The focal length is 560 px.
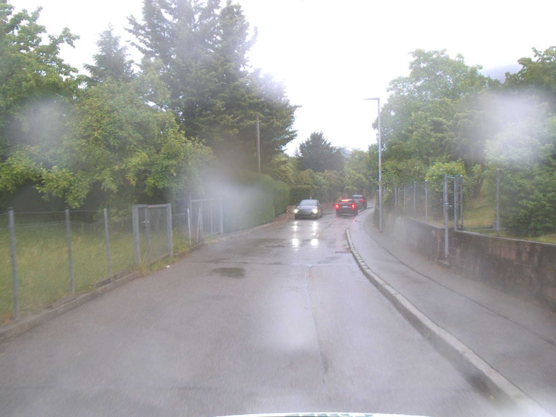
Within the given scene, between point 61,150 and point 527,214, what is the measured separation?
13.7 m

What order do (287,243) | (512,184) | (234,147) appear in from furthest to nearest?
1. (234,147)
2. (287,243)
3. (512,184)

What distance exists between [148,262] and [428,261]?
6363mm

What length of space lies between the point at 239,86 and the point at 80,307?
3122cm

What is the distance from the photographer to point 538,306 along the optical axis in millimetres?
7326

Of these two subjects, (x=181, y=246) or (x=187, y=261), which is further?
(x=181, y=246)

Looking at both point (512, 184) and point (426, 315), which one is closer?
point (426, 315)

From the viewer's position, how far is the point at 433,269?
37.5ft

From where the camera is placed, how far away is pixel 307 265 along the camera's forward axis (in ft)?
45.7

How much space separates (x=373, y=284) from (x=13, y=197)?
54.5ft

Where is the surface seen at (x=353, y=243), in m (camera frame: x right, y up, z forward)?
(2.49, -1.08, 18.47)

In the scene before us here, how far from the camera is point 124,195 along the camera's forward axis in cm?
1781

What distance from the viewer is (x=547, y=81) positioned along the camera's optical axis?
113 ft

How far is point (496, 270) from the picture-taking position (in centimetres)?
921

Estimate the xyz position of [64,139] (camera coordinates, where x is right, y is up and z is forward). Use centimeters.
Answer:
(-674, 208, 1797)

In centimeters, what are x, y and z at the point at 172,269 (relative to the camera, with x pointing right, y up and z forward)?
(-225, -126, 1217)

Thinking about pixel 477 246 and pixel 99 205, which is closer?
pixel 477 246

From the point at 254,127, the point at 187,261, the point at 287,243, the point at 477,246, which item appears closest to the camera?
the point at 477,246

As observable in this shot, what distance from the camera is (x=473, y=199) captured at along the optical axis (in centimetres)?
1995

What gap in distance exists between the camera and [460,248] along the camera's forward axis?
11210 mm

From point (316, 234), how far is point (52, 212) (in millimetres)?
10688

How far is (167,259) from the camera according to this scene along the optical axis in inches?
560

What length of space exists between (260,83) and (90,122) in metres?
24.7
